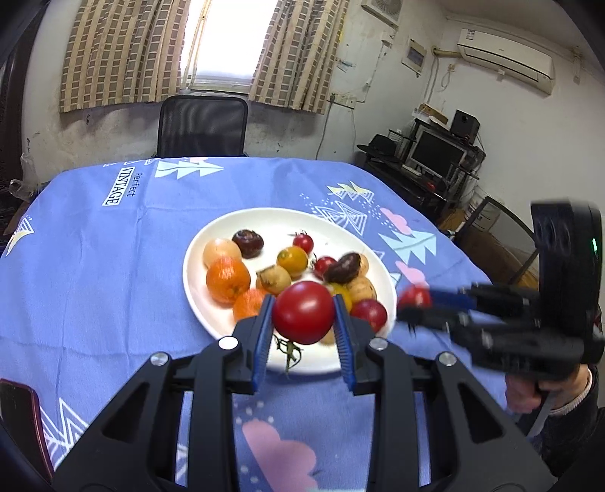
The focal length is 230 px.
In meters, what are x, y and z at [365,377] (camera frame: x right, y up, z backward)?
(0.019, -0.043, -0.061)

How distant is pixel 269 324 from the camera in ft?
0.322

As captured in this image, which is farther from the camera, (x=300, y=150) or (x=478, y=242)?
(x=300, y=150)

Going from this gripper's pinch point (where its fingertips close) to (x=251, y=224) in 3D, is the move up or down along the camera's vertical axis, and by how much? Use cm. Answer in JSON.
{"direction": "up", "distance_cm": 5.6}

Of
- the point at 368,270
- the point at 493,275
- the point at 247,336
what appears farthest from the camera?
the point at 493,275

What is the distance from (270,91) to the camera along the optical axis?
101.7 centimetres

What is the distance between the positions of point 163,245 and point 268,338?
24.7cm

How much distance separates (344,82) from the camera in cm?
123.8

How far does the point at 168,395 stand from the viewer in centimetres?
5.0

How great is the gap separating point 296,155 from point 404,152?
873mm

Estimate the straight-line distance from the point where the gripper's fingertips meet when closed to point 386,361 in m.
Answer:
0.073

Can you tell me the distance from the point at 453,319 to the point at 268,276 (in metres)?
0.157

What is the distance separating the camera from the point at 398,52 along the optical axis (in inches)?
47.03

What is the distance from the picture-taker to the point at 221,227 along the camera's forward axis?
291mm

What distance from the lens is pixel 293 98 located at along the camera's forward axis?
104.2cm

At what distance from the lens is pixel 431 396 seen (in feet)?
0.181

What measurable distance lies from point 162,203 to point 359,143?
5.082 ft

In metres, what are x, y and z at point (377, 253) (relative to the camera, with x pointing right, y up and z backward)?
(0.130, -0.022, -0.384)

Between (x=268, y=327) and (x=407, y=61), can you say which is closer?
(x=268, y=327)

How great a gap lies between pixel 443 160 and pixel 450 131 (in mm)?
232

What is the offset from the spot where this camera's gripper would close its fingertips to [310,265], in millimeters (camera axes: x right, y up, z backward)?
(11, 1, -179)

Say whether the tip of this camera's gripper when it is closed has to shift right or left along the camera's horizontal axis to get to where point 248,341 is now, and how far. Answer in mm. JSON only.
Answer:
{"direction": "left", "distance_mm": 20}

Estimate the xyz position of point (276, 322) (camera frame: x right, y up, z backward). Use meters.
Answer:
(-0.011, -0.037, -0.100)

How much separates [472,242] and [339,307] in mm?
1430

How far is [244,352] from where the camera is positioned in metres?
0.074

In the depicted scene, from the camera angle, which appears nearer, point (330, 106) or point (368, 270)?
point (368, 270)

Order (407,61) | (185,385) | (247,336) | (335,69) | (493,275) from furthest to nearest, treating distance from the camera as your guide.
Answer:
(407,61) > (335,69) > (493,275) > (247,336) > (185,385)
